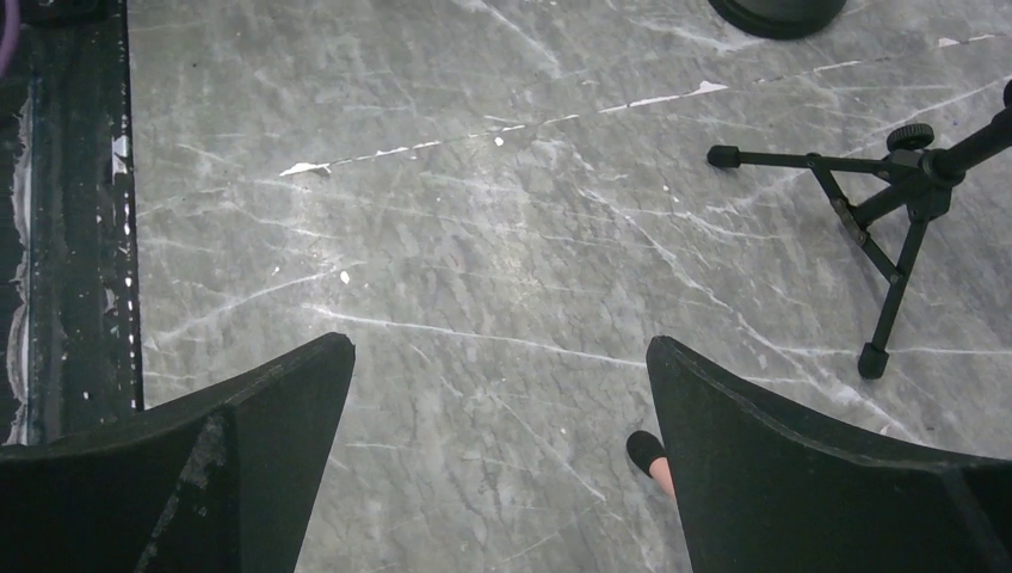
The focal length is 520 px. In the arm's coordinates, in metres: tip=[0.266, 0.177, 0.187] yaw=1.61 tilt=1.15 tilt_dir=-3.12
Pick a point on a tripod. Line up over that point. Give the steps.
Tripod: pixel (921, 172)
Where the gripper would land: (502, 394)
Gap right in the image ≈ 0.225 m
Gap up in the image ≈ 0.109 m
Image right, in the arm's axes = (cos(yaw), sin(yaw)) = (cos(1.61), sin(1.61)) = (-0.039, 0.999)
Image up, in the arm's axes = (-sin(yaw), cos(yaw)) = (-0.999, -0.039)
Move = gap right × image right + gap up × image up = 0.225 × (-0.039, 0.999) + 0.109 × (-0.999, -0.039) = (-0.118, 0.221) m
Goal = tip + move = (0.266, 0.177) + (-0.118, 0.221) = (0.148, 0.398) m
Distance to move = √((-0.118)² + 0.221²) = 0.251 m
Lined up before moving (within 0.02 m)? 0.251 ≥ 0.02, so no
